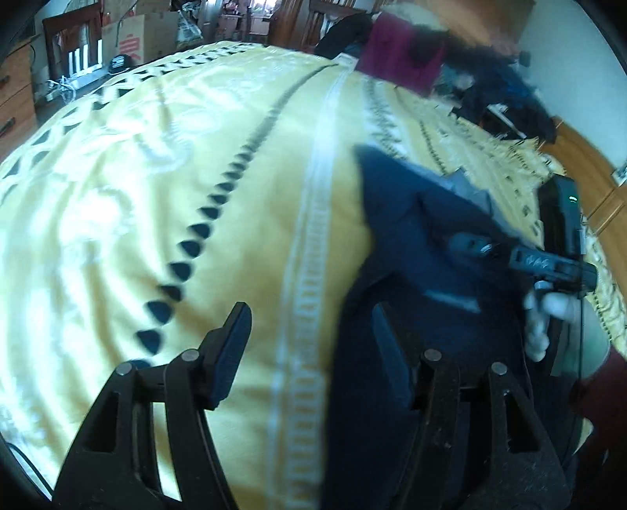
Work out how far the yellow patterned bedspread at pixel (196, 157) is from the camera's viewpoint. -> 207 millimeters from the camera.
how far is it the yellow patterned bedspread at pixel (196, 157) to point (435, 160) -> I'd say 409 millimeters.
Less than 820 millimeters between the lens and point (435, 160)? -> yes
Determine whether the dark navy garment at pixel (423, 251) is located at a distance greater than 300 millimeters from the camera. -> no
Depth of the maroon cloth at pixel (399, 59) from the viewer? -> Around 954 millimeters.
